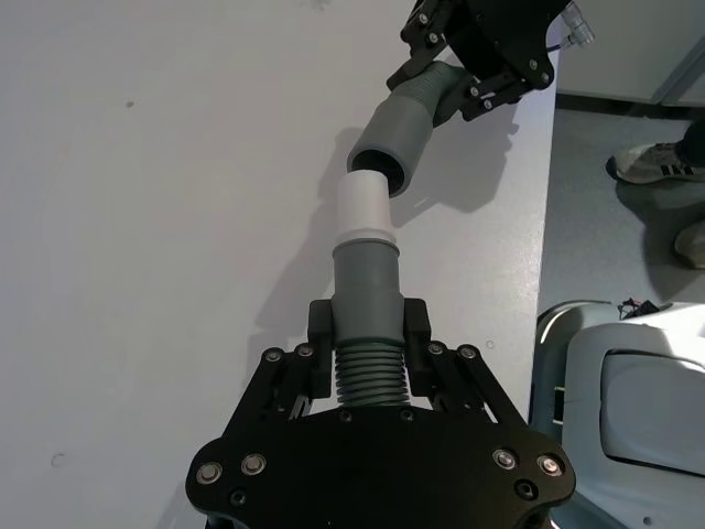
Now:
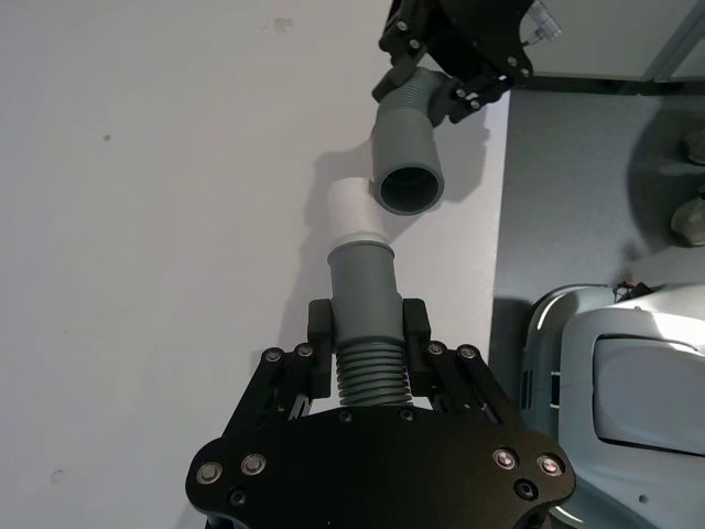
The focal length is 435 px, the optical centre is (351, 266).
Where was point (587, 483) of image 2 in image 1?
[591, 503]
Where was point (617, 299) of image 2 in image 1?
[622, 316]
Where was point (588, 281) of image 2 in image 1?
[592, 298]
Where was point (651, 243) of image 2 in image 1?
[654, 263]
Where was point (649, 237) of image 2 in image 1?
[652, 257]
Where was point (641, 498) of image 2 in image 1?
[645, 520]
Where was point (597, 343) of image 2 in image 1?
[606, 358]
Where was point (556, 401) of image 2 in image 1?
[560, 417]
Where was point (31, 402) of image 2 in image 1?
[35, 376]
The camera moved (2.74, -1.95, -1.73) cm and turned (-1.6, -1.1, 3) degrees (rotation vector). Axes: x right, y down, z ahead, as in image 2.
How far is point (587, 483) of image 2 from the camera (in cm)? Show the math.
In image 1: (591, 503)
Lens distortion: small
With the camera's turn undone = (591, 503) rotated by (1.6, 1.1, -3) degrees = (610, 477)
Shift in x = 610 − 587 = 23 px
Pixels from centre = 610 − 351 = 259 px
Depth = (focal length × move right − pixels from centre × move ahead) ÷ shift = (435 × 2.74 − 259 × (-1.73)) ÷ 23 = (1191.9 − (-448.07)) ÷ 23 = 1639.97 ÷ 23 = 71.3 cm
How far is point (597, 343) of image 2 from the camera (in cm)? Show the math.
In image 1: (606, 358)
Lens distortion: small
With the camera's turn undone = (606, 358) rotated by (1.6, 1.1, -3) degrees = (620, 333)
Shift in x = 620 − 597 = 23 px
Pixels from centre = 620 − 351 = 269 px
Depth = (focal length × move right − pixels from centre × move ahead) ÷ shift = (435 × 2.74 − 269 × (-1.73)) ÷ 23 = (1191.9 − (-465.37)) ÷ 23 = 1657.27 ÷ 23 = 72.1 cm
